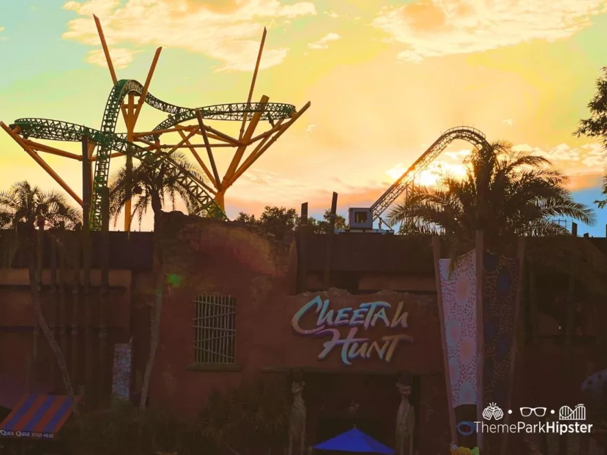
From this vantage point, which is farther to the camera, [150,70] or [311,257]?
[150,70]

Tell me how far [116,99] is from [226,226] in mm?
18387

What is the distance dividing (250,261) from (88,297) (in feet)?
20.6

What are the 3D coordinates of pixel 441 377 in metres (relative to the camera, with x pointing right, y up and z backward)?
(4.54, -4.96, -26.80)

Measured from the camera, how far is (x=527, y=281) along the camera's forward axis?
95.8 feet

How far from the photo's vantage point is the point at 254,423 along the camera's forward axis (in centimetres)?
2521

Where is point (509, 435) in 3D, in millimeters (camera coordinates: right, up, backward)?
(6659, -6717, -26279)

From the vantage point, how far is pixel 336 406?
28247 millimetres

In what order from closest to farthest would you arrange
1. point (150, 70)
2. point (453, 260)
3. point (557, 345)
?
point (453, 260) → point (557, 345) → point (150, 70)

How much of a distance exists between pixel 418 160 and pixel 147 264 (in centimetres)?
3339

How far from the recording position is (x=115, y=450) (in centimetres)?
2470

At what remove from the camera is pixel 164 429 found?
83.7 ft

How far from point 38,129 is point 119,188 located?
58.0 feet

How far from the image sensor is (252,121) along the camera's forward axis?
158 feet

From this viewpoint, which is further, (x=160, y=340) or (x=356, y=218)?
(x=356, y=218)

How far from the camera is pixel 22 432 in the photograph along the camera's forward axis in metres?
26.0

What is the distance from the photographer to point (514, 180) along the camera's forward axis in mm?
26438

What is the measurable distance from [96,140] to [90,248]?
13.4m

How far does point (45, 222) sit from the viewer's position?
29070 millimetres

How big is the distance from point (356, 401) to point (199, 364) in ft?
18.5

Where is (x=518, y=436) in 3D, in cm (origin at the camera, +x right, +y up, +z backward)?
(702, -683, -2663)

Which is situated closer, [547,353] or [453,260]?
[453,260]

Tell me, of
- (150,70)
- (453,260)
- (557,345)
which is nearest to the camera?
(453,260)
